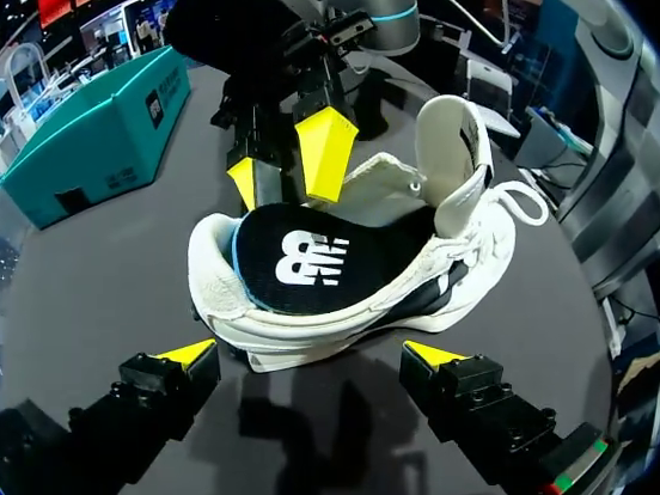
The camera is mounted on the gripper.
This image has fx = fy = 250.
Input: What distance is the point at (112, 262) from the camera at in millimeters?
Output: 212
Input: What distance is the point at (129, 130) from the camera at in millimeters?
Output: 210
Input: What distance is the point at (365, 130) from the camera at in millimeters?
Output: 363
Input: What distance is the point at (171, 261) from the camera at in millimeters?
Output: 222
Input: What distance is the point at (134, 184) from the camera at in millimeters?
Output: 267
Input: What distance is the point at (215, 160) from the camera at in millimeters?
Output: 307
